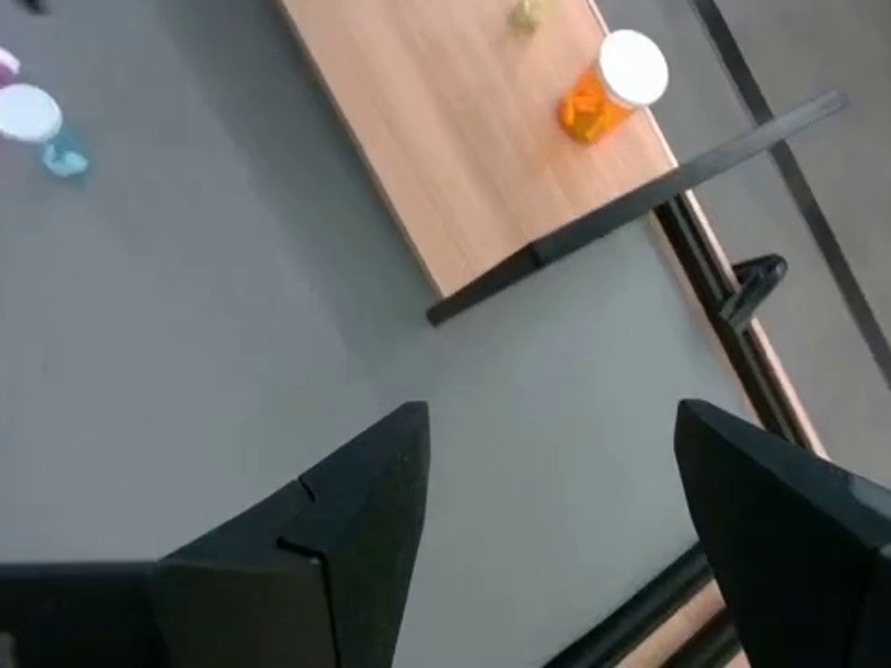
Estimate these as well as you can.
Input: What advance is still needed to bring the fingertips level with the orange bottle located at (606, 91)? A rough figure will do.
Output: That'd be 27 centimeters.
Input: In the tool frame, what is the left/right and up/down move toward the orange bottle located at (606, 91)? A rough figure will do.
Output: Correction is 4 centimeters right and 6 centimeters up.
